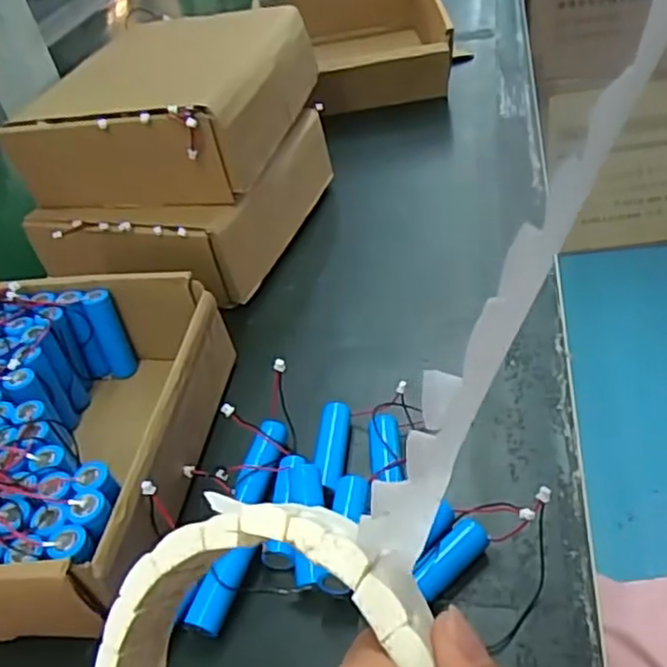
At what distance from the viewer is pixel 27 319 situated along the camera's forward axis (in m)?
0.34

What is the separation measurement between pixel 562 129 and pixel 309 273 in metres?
1.24

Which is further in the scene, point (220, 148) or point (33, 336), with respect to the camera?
point (220, 148)

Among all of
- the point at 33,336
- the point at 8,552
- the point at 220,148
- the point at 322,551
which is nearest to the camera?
the point at 322,551

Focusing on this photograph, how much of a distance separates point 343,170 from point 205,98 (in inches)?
4.68

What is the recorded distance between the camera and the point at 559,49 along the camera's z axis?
139.6 cm

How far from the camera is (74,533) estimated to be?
0.24m

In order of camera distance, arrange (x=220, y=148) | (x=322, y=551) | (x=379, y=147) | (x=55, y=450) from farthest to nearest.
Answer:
(x=379, y=147) > (x=220, y=148) > (x=55, y=450) > (x=322, y=551)

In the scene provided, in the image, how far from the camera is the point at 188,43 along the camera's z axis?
477 mm

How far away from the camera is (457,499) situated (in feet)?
0.93

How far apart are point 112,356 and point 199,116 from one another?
0.13 metres

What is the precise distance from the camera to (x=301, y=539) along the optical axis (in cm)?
14.6

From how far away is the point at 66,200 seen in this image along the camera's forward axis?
41.7 centimetres

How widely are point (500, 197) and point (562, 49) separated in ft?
3.57

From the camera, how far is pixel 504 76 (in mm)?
646

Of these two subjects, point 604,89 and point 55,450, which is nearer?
point 55,450

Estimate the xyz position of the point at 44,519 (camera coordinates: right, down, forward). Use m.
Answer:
(-0.103, 0.067, 0.246)

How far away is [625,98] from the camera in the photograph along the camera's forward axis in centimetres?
148.1

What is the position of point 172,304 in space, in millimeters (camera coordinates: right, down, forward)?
(-83, -15, 356)

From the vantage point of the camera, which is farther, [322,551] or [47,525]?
[47,525]

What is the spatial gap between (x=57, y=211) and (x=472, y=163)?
29.6 centimetres

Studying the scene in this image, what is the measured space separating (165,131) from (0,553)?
225 mm

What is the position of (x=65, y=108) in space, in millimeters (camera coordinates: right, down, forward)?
(-173, -145, 453)
